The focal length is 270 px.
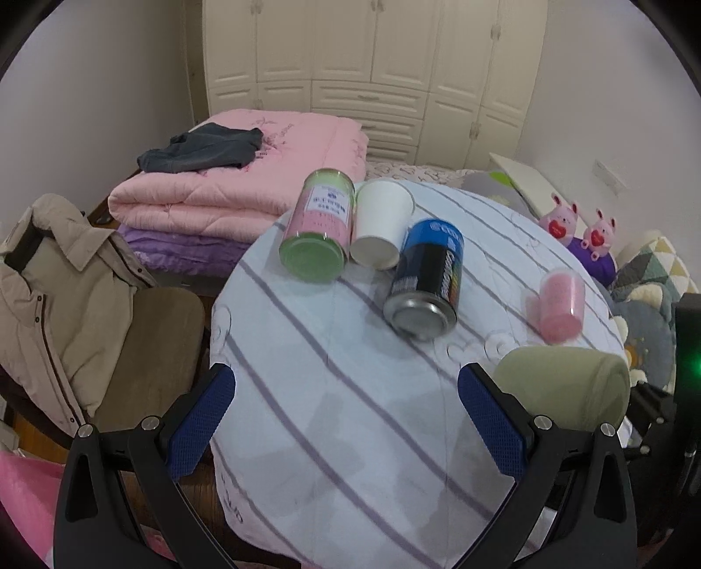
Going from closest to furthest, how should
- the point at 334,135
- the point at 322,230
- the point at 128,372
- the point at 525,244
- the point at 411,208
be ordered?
the point at 322,230 → the point at 411,208 → the point at 525,244 → the point at 128,372 → the point at 334,135

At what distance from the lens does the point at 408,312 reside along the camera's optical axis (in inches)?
8.36

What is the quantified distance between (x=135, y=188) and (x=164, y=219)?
0.611 ft

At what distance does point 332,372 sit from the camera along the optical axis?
0.699ft

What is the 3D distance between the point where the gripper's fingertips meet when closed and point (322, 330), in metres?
0.111

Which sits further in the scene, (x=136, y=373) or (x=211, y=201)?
(x=211, y=201)

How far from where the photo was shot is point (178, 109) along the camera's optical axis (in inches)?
87.58

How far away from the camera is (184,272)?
2.910 ft

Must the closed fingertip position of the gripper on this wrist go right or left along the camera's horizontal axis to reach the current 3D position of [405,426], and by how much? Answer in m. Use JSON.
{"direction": "right", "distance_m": 0.047}

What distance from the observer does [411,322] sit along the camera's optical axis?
0.721 feet

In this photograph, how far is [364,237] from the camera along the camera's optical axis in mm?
258

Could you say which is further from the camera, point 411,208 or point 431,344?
point 411,208

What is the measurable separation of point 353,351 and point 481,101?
2.022 metres

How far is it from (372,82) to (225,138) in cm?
120.5

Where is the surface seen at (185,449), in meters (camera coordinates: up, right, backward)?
(-0.050, -0.049, -0.062)

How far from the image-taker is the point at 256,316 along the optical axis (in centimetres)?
24.5

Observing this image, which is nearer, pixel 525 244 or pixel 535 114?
pixel 525 244

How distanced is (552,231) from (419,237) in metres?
0.604

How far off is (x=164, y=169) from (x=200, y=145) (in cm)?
15.8

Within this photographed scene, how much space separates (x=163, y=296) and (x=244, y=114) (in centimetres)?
110.6

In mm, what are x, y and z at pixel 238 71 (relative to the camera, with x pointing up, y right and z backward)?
(1520, -739, -1327)

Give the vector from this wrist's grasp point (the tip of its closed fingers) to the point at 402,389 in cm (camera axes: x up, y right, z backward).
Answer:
(-4.8, 4.8, -7.6)

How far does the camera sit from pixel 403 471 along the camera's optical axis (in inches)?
6.31

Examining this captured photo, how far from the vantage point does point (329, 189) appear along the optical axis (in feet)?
0.909

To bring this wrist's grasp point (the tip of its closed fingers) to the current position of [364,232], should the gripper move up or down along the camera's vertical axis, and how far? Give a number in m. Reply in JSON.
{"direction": "up", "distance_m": 0.088}

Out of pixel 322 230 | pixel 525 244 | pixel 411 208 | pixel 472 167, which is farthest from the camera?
pixel 472 167

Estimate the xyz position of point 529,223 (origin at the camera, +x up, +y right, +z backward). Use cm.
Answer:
(11.6, 33.5, -39.5)
